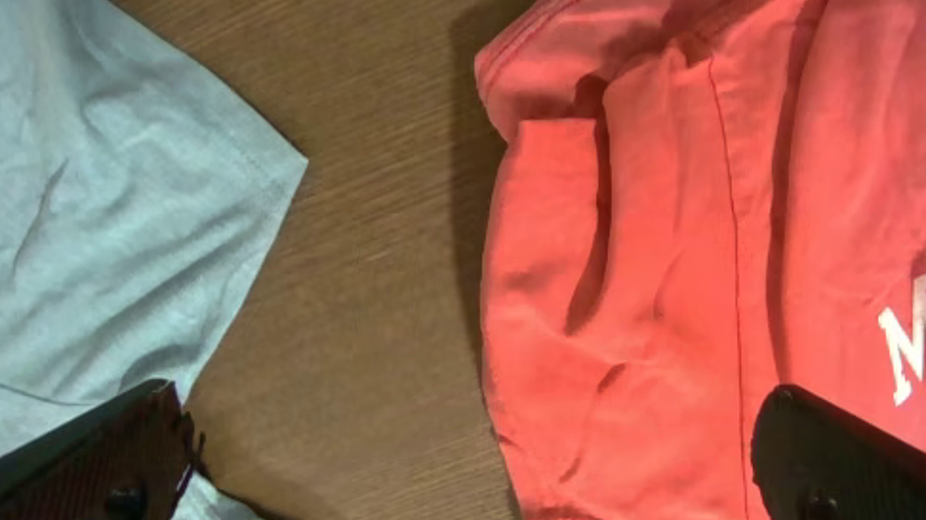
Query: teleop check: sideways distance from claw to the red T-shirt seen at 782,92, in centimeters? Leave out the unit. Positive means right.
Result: 12.1
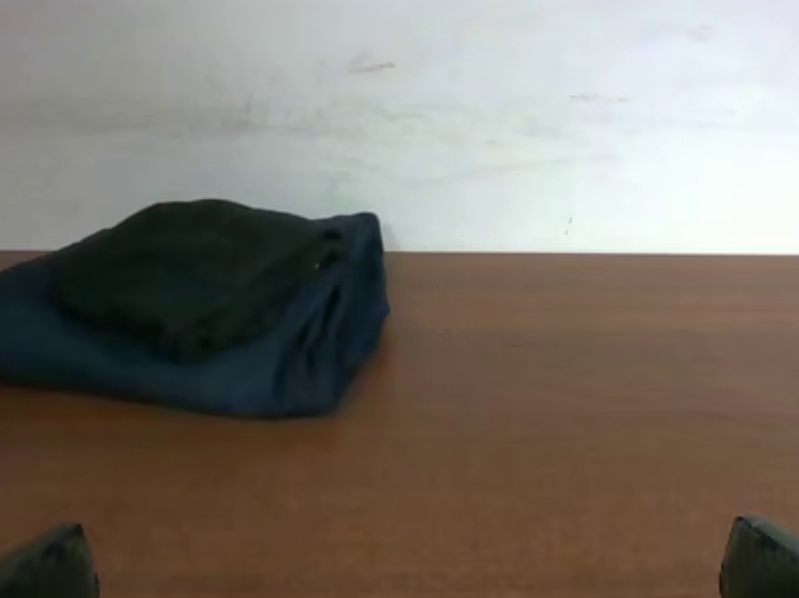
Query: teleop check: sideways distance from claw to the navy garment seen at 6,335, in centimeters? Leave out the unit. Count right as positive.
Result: -25.8
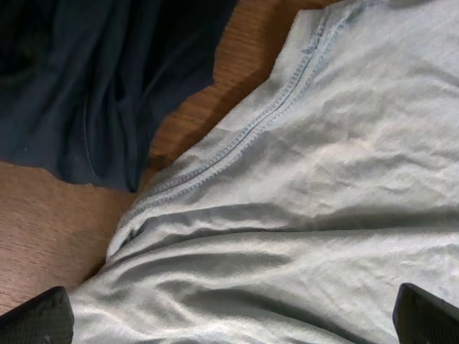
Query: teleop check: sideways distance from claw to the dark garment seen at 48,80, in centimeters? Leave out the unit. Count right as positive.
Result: -7.9
